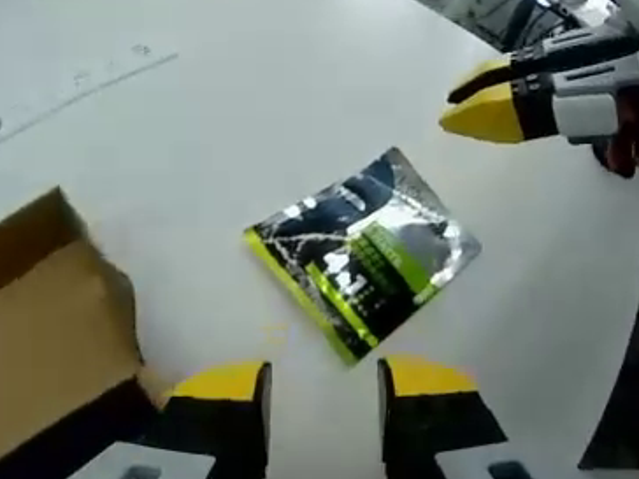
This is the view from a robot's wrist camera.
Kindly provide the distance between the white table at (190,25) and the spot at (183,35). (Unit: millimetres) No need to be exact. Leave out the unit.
30
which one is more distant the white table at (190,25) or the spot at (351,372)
white table at (190,25)
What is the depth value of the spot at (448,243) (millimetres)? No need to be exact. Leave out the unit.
292
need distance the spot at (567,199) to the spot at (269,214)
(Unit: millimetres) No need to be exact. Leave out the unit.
326
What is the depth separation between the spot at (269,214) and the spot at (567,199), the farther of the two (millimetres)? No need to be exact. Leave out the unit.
68
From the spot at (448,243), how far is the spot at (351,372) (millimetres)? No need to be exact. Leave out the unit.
134
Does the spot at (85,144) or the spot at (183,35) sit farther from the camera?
spot at (183,35)
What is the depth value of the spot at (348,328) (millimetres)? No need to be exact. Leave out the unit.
242
